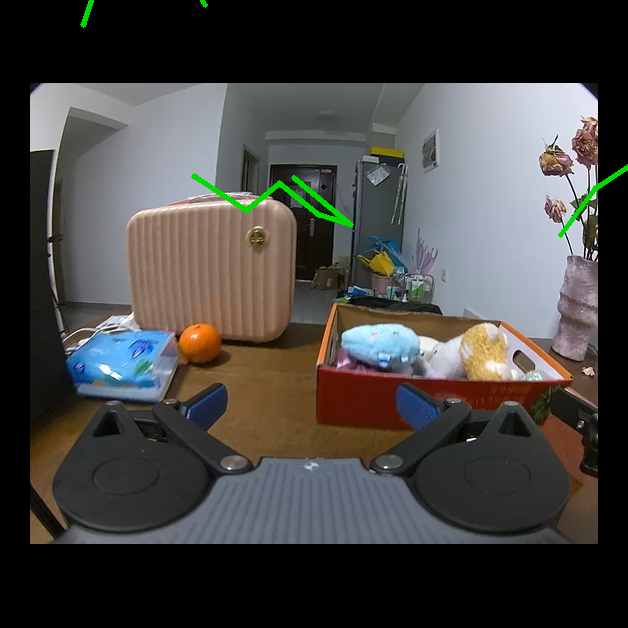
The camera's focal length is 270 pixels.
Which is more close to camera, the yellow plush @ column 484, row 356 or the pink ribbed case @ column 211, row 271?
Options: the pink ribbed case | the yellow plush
the yellow plush
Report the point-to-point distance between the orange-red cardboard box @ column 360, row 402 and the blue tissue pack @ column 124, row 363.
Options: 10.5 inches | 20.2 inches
10.5 inches
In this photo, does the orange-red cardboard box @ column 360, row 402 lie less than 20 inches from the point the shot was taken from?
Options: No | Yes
Yes
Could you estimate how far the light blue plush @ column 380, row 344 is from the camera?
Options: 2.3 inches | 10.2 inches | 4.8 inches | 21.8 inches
10.2 inches
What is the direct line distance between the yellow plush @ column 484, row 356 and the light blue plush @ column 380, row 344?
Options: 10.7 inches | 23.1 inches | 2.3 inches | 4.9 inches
4.9 inches
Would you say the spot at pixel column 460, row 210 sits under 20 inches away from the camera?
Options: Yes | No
No
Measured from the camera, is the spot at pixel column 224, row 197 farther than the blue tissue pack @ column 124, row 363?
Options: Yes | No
Yes
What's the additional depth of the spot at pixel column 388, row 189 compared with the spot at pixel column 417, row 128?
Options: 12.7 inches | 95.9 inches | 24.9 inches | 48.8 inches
24.9 inches
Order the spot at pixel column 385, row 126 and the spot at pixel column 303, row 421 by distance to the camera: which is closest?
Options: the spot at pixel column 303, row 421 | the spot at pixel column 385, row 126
the spot at pixel column 303, row 421
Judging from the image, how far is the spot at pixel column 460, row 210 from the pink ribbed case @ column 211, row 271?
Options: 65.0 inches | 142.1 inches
65.0 inches
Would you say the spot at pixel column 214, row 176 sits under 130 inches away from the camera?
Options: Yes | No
Yes
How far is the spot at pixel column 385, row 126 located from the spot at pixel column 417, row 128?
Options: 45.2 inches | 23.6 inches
45.2 inches
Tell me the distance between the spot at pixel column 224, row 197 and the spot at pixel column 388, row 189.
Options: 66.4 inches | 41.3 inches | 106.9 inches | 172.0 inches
106.9 inches
